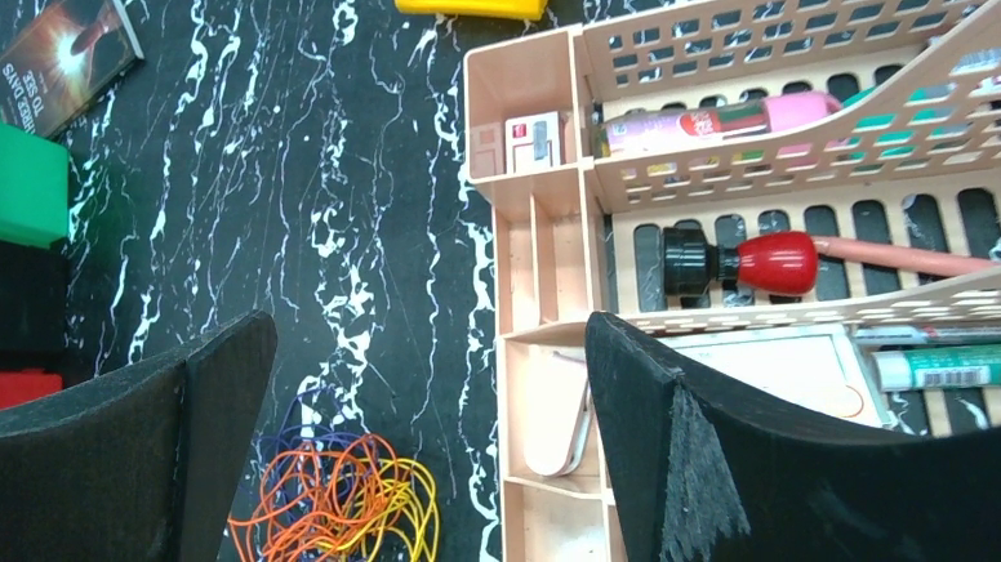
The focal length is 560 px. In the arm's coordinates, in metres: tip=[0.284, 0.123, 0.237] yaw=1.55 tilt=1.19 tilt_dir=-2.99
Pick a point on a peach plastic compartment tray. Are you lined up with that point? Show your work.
Peach plastic compartment tray: at (842, 17)
Going straight down, the gripper lands at: (559, 372)
Gap right in the image ≈ 0.161 m
Gap up in the image ≈ 0.179 m
Image right, in the arm's axes = (cos(yaw), sin(yaw)) = (cos(1.55), sin(1.55)) = (0.021, 1.000)
Image up, in the arm's axes = (-sin(yaw), cos(yaw)) = (-1.000, 0.021)
Move = gap right * image right + gap up * image up = 0.161 * (0.021, 1.000) + 0.179 * (-1.000, 0.021) = (-0.176, 0.165) m
New position = tip + move = (0.284, 0.123) + (-0.176, 0.165) = (0.108, 0.288) m
Distance to move = sqrt((-0.176)^2 + 0.165^2) = 0.241 m
Lined up (within 0.02 m)? 0.241 >= 0.02, so no
